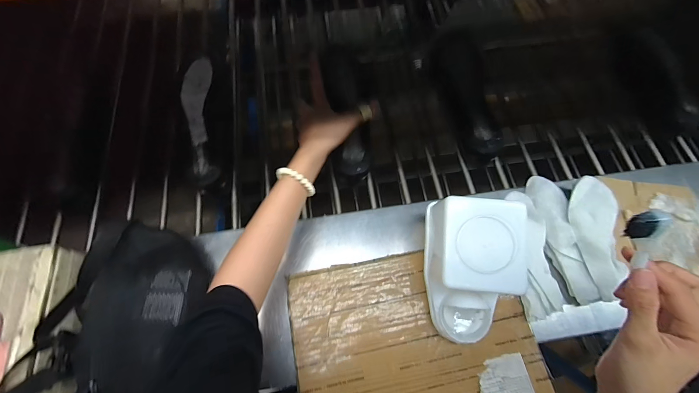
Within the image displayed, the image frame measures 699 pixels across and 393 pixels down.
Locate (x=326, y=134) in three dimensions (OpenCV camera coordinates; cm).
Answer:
(-3.1, -8.4, 40.2)

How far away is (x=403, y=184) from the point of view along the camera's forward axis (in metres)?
0.56

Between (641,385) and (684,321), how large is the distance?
6.3 centimetres

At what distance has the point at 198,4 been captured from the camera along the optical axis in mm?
751

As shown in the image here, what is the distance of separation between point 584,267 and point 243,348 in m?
0.47

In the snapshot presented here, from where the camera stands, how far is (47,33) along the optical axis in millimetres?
713

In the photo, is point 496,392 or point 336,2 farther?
point 336,2

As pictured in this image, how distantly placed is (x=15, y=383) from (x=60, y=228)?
0.30 metres

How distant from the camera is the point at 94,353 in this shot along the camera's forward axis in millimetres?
348

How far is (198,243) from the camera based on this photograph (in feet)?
1.58

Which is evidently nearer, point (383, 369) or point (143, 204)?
point (383, 369)

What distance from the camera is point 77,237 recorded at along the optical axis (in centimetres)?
53.8

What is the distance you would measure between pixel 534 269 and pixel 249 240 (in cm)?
40.8

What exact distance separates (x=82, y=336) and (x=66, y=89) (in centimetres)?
45.9

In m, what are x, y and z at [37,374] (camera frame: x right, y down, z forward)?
(-0.365, 0.208, 0.345)

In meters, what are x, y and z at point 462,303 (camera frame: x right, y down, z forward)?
(0.149, 0.143, 0.392)

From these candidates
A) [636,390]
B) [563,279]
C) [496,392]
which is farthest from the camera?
[563,279]

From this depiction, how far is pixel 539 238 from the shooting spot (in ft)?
1.48

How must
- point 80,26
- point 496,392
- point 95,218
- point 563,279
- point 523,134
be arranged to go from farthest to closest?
point 523,134 > point 80,26 > point 95,218 > point 563,279 > point 496,392

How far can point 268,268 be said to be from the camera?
347 millimetres

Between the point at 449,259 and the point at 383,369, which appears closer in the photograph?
the point at 449,259

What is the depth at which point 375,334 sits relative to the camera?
42.5 cm

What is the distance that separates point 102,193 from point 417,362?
24.81 inches
